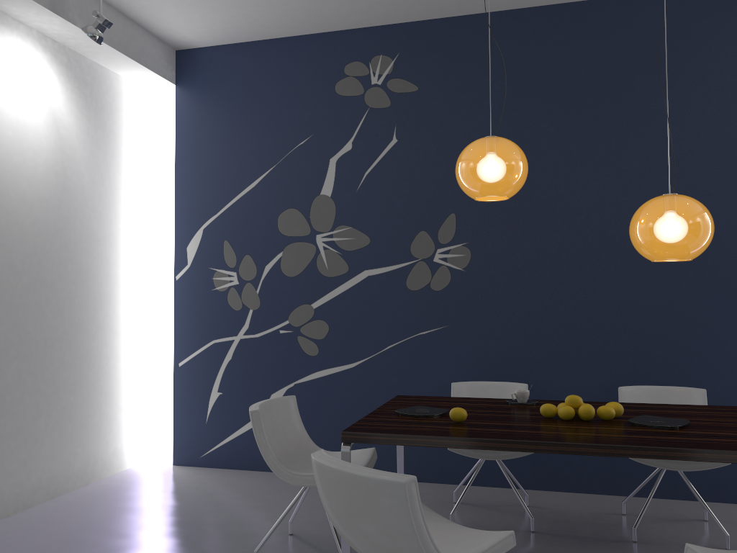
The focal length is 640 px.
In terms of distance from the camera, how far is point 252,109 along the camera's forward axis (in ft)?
17.2

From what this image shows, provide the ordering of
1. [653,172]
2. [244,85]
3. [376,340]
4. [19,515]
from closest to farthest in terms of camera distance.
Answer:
[19,515] < [653,172] < [376,340] < [244,85]

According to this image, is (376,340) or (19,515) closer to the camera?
(19,515)

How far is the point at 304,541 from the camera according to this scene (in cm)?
360

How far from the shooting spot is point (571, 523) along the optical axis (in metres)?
3.87

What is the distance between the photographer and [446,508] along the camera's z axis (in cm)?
415

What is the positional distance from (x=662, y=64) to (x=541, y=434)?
10.0ft

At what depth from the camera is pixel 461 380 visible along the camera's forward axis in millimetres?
4709

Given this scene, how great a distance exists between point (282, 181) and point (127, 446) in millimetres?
2498

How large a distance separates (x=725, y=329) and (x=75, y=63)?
4945 millimetres

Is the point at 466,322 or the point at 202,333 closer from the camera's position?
the point at 466,322

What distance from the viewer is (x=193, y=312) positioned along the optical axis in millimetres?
5307

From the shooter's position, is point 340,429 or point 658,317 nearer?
point 658,317

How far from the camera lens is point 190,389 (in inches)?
208

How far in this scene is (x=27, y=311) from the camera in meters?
4.22

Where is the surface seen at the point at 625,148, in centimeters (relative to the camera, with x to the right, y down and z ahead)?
(180, -90, 447)

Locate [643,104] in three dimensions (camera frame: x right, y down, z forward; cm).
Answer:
(192, -120, 445)

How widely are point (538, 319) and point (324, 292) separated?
5.37 feet

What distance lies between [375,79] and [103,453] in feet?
11.7

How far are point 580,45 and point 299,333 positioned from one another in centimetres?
299

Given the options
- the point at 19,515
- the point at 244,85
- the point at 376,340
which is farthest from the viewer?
the point at 244,85

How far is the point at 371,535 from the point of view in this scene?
205 centimetres

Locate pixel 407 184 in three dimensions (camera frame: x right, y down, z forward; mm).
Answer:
(299, -700, 4871)
